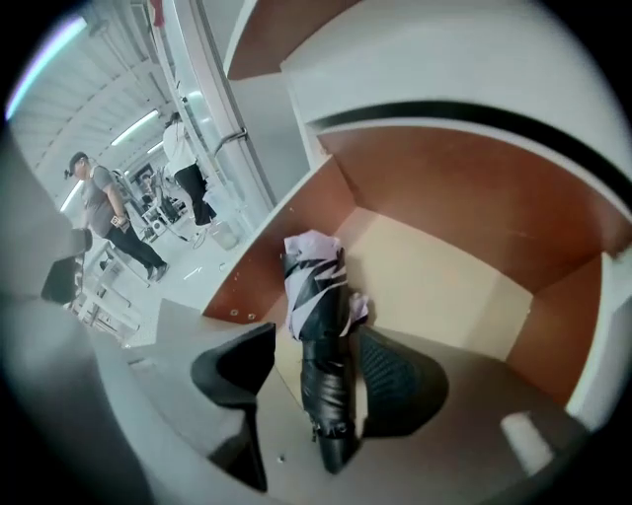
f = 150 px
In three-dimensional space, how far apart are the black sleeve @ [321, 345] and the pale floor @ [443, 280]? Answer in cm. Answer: ~14 centimeters
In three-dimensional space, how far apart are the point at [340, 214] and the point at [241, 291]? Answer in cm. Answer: ~17 centimeters
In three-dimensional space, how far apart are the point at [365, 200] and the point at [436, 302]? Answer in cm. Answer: ~16 centimeters
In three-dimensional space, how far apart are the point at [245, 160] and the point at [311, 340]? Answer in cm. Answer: ~35 centimeters
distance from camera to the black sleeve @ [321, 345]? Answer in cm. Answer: ~11 centimeters
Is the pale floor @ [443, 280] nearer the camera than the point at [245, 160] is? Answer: yes
